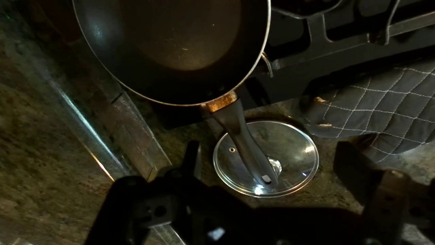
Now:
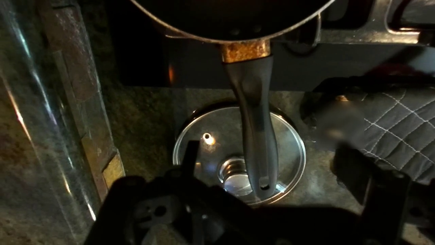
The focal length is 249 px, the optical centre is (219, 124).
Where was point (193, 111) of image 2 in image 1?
[218, 133]
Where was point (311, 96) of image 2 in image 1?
[301, 99]
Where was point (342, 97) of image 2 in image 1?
[318, 98]
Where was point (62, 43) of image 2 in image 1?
[122, 120]
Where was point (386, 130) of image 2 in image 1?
[373, 110]
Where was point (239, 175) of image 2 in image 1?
hidden
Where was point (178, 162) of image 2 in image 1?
[220, 171]
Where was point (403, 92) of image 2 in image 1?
[368, 80]
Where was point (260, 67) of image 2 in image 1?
[233, 108]
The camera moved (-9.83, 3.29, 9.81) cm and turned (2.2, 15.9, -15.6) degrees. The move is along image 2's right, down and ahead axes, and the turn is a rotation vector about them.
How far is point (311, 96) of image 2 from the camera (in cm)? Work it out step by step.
Match in image 1: (301, 99)
Lens distortion: small
Without the rotation = (301, 99) rotated by (-2.2, -15.9, 15.6) degrees = (232, 122)
Disparity in x = 232 - 311 = -79 px
Pixels from centre = 232 - 219 = 13 px
Depth = (focal length × move right - pixels from centre × move ahead) / disparity = (249 × (-9.83) - 13 × 9.81) / (-79) = (-2447.67 - 127.53) / (-79) = -2575.2 / (-79) = 32.6 cm
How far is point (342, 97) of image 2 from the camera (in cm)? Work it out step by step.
Match in image 1: (318, 98)
Lens distortion: small
Without the rotation = (318, 98) rotated by (-2.2, -15.9, 15.6) degrees = (247, 126)
Disparity in x = 247 - 342 = -95 px
Pixels from centre = 247 - 219 = 28 px
Depth = (focal length × move right - pixels from centre × move ahead) / disparity = (249 × (-9.83) - 28 × 9.81) / (-95) = (-2447.67 - 274.68) / (-95) = -2722.35 / (-95) = 28.7 cm
